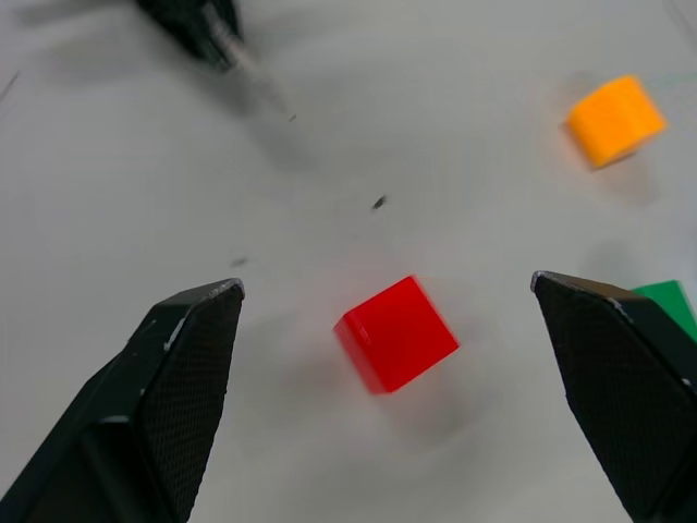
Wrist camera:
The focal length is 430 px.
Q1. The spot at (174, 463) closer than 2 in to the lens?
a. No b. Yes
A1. a. No

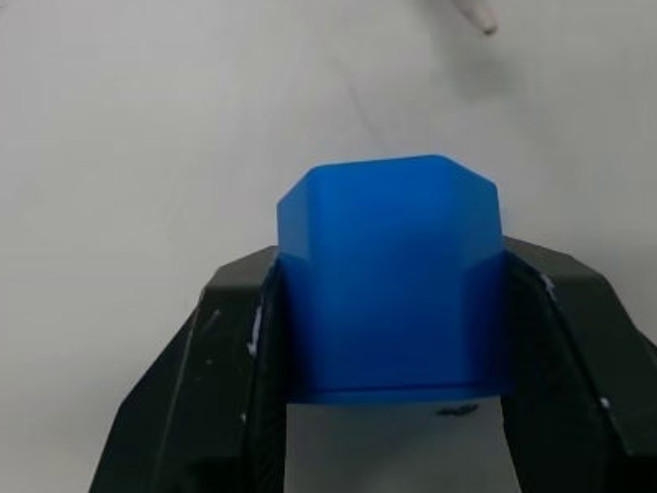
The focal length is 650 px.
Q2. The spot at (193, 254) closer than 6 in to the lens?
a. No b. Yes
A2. b. Yes

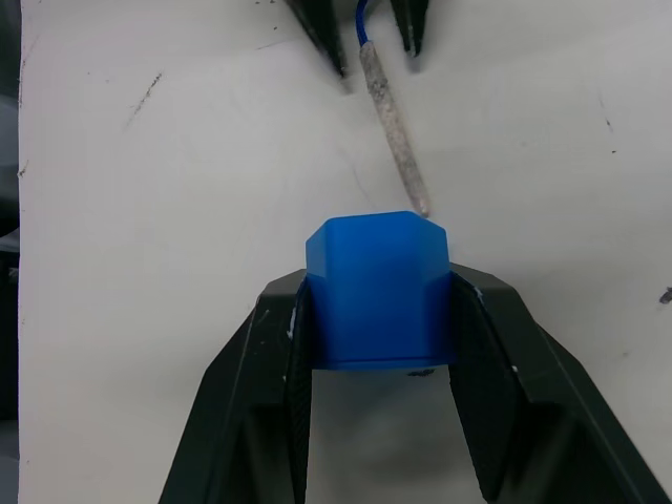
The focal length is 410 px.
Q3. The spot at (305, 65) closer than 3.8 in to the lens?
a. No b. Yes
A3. a. No

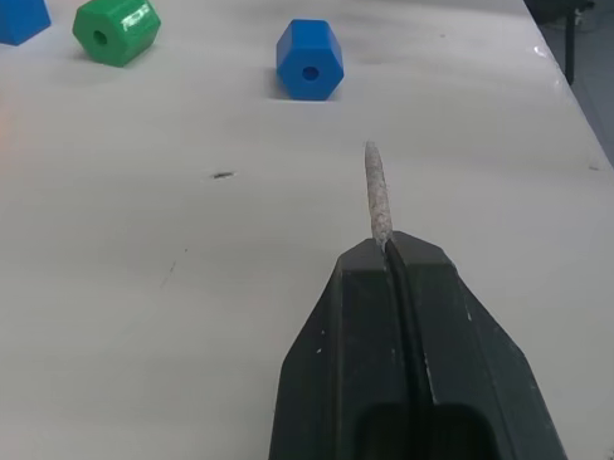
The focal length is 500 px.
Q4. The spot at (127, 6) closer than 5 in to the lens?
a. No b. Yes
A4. a. No

